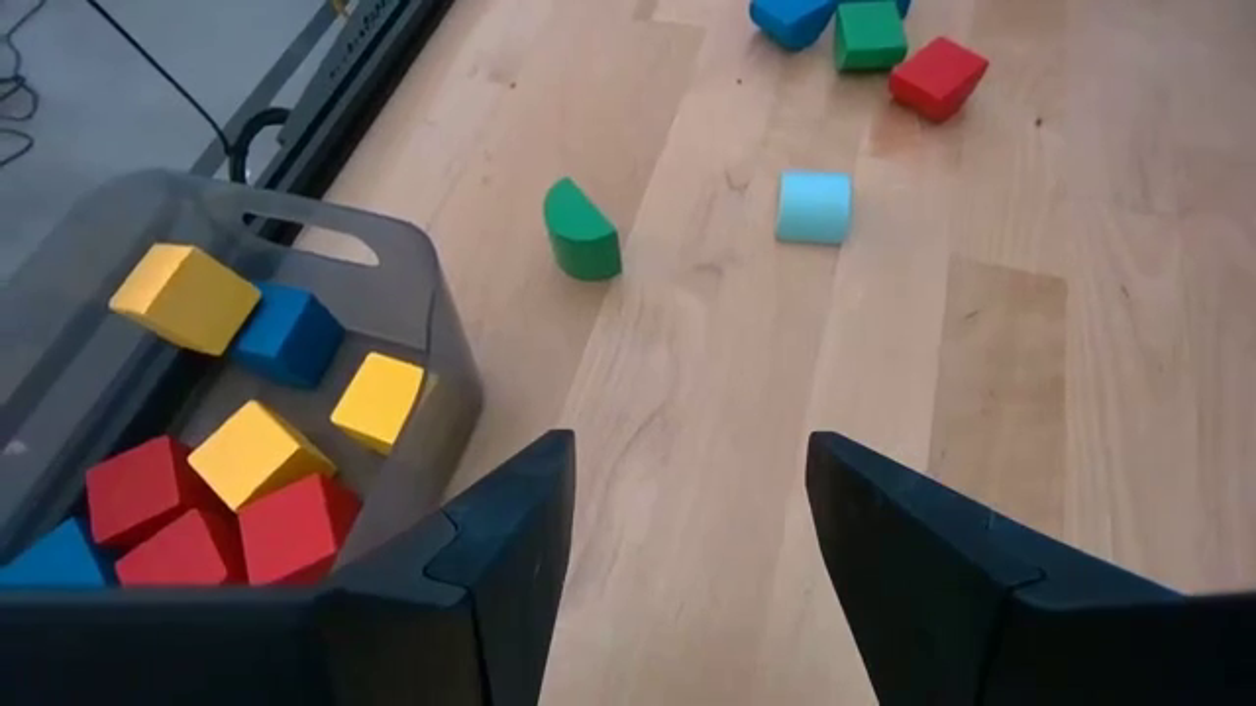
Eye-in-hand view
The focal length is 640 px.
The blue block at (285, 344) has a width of 1.3 inches.
